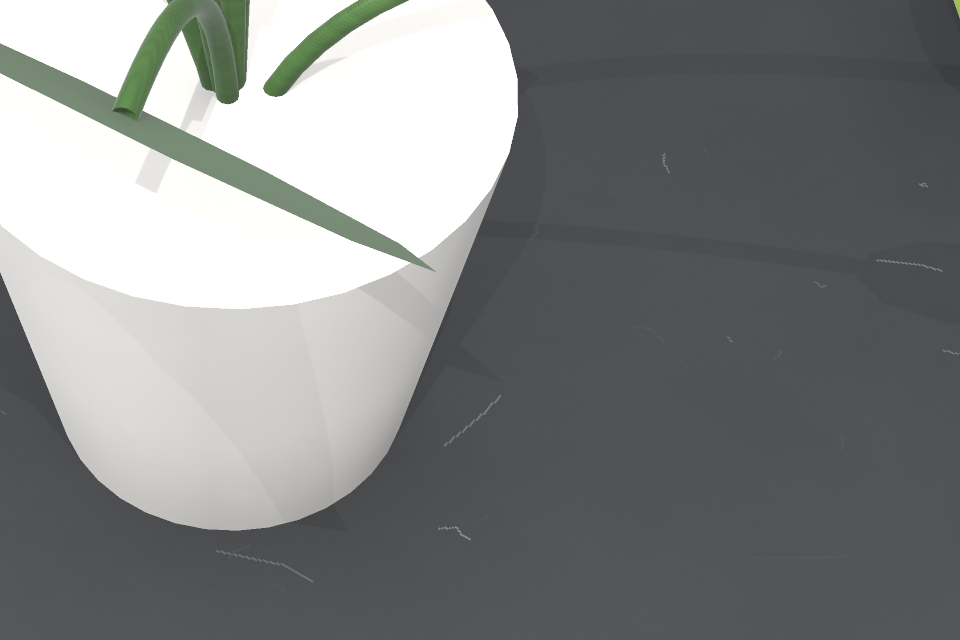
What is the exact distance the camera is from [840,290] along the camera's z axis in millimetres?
534

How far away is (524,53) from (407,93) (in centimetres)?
13.6

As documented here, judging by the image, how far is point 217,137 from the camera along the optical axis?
42.8cm

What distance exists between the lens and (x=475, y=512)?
493mm

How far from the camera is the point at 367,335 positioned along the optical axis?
429mm

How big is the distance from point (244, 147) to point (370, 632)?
102 mm

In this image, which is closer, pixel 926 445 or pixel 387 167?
pixel 387 167

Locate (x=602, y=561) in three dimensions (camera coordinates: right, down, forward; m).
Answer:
(0.024, 0.047, 0.488)

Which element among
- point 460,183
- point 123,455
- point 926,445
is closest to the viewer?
point 460,183

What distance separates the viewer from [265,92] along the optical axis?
0.435 meters

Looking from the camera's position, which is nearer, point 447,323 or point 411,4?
point 411,4

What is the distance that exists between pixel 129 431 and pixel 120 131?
0.413 feet

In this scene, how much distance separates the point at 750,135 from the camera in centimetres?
55.9

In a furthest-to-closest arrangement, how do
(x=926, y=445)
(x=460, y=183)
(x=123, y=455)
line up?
(x=926, y=445) > (x=123, y=455) > (x=460, y=183)

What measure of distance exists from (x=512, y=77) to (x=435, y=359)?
90 mm

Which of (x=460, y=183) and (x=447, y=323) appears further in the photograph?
(x=447, y=323)

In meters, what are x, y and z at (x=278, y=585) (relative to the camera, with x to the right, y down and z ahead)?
(-0.039, 0.051, 0.479)

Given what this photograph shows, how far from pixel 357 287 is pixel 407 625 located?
92 millimetres

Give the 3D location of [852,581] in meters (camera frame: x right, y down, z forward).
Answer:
(0.073, 0.051, 0.490)

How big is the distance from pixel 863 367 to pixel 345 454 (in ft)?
0.386

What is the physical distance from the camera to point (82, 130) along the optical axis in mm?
426

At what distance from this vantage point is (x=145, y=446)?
0.458 m

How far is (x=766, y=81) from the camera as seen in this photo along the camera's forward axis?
1.869 feet
